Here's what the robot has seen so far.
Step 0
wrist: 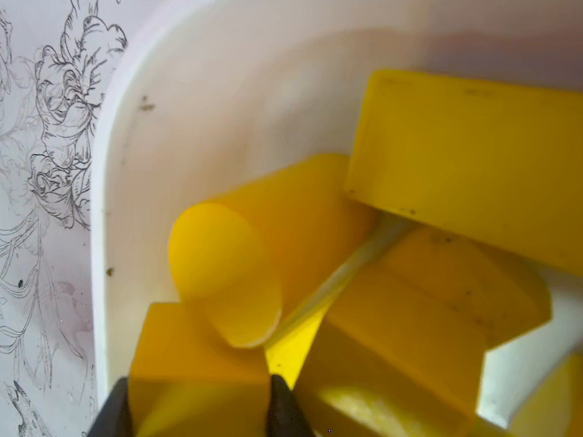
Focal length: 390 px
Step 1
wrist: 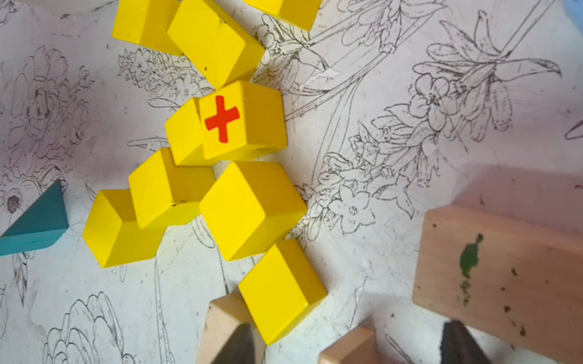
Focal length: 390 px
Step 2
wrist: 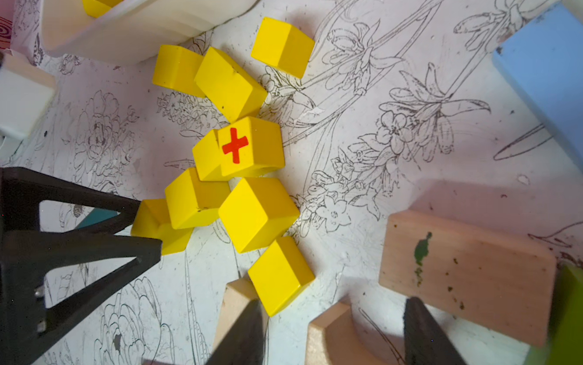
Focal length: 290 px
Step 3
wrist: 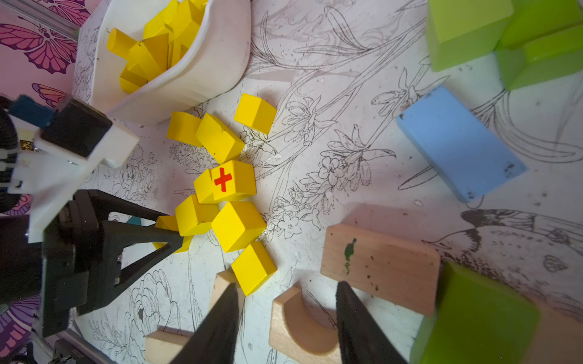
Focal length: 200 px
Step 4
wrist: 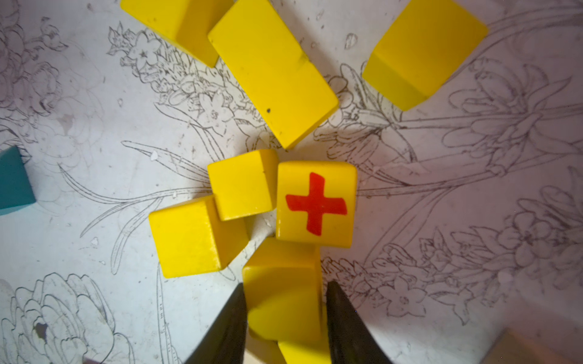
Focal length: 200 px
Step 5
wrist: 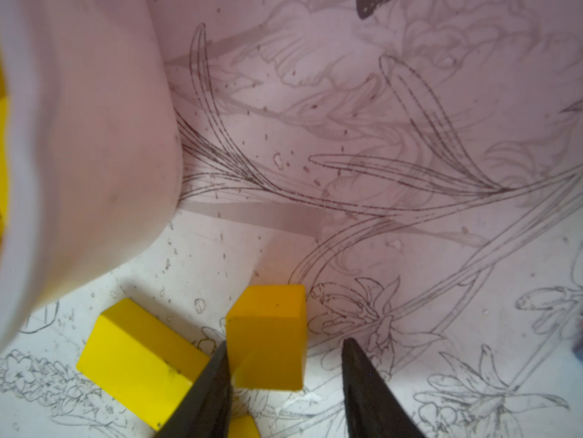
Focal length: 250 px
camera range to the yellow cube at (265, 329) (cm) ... 8.1
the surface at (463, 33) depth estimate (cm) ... 8.5
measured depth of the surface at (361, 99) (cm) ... 9.2
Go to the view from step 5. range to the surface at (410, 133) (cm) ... 9.1
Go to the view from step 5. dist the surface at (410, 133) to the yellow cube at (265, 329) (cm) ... 8.3
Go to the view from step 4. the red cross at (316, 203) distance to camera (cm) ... 7.6
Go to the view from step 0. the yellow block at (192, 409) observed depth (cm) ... 8.4
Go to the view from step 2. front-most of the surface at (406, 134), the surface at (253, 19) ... surface at (406, 134)
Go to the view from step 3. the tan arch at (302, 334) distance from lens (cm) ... 14.2
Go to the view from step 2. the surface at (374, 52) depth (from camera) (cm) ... 16.0
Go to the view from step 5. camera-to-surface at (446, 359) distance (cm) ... 10.1
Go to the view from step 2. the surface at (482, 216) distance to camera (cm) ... 12.8
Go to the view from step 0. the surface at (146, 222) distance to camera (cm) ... 9.9
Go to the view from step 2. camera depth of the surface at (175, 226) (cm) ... 21.7
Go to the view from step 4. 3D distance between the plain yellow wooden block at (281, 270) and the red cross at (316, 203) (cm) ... 2.9
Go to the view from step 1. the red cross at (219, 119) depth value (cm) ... 18.7
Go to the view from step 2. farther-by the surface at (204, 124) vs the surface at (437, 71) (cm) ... 11.3
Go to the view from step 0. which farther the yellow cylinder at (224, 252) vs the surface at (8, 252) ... surface at (8, 252)
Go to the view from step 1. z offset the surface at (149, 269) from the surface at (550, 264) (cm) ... 16.2
